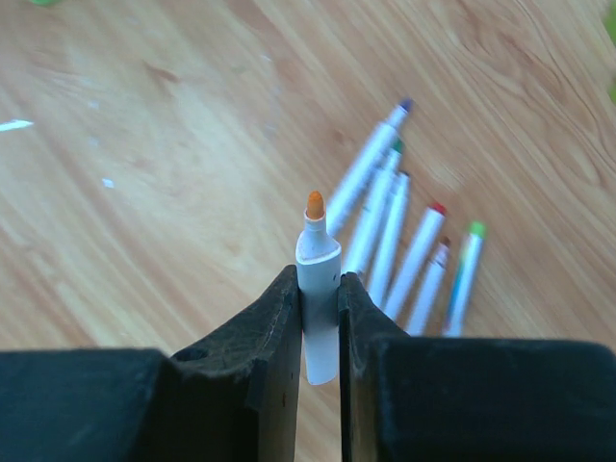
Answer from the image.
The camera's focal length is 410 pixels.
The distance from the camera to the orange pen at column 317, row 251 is five inches.
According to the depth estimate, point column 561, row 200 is nine inches from the camera.
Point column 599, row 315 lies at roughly nine inches from the camera.
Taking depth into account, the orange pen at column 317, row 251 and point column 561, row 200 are seven inches apart.
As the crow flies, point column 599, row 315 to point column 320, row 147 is eight inches.
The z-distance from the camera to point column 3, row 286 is ten inches.
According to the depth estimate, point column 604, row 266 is nine inches from the camera.
